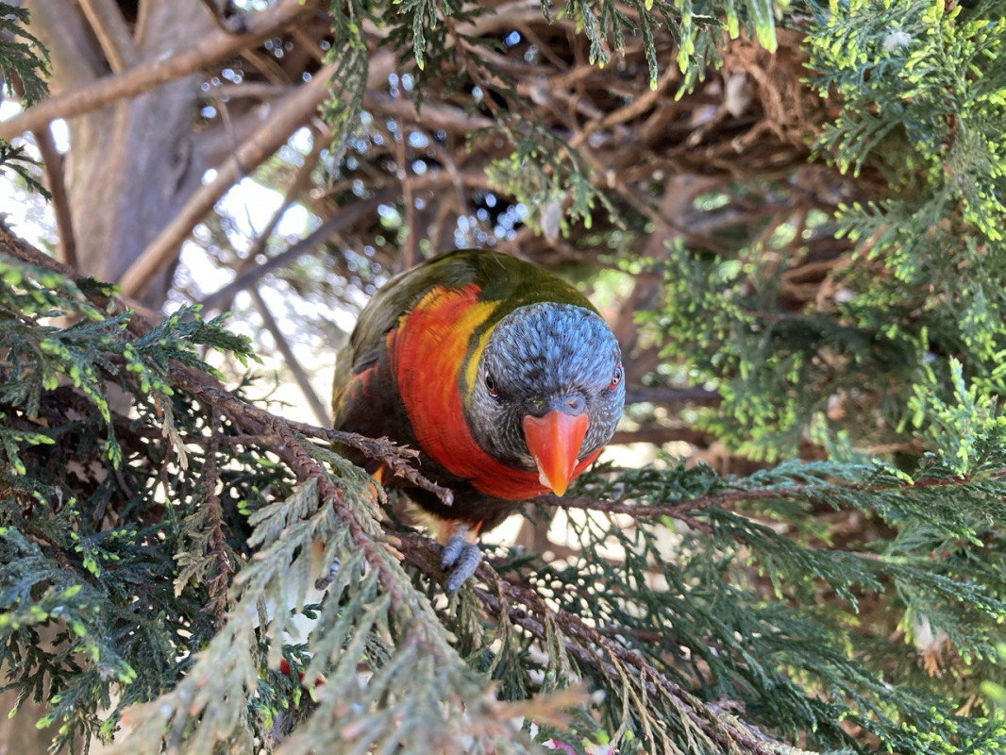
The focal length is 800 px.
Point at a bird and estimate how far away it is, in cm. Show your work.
Pixel: (480, 389)
Edges: (453, 253), (477, 567)
Size in the image = √((477 - 453)² + (567 - 253)²) = 315 px
Real size ≈ 9.0 cm
Distance = focal length · real size / size in the image = 800 · 9.0 / 315 = 22.9 cm
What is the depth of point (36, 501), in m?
0.17
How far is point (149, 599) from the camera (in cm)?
16.5
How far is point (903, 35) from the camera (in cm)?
21.2
